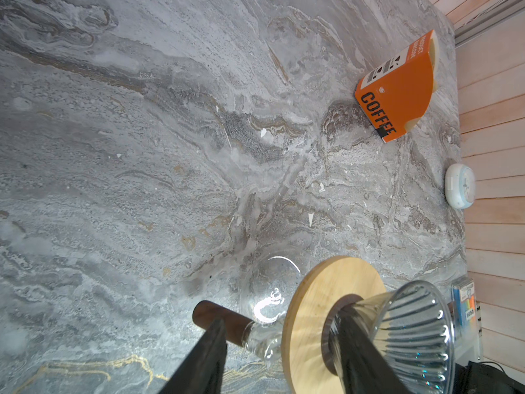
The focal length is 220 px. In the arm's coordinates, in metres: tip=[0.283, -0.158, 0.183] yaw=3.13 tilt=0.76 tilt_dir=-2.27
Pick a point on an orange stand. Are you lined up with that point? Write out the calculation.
Orange stand: at (396, 92)
Going straight down, the gripper lands at: (197, 266)
Error right in the picture: about 0.272 m
Error up in the picture: about 0.232 m
Picture right, in the arm's axes = (cos(yaw), sin(yaw)) = (cos(3.13), sin(3.13)) = (-1.000, 0.012)
Picture up, in the arm's axes = (-sin(yaw), cos(yaw)) = (-0.012, -1.000)
Move = error right * picture right + error up * picture up = 0.272 * (-1.000, 0.012) + 0.232 * (-0.012, -1.000) = (-0.275, -0.229) m
Target = tip + move = (0.283, -0.158) + (-0.275, -0.229) = (0.008, -0.387) m
Length of the move = sqrt((-0.275)^2 + (-0.229)^2) = 0.358 m
Lined up (within 0.02 m)? 0.358 >= 0.02, so no
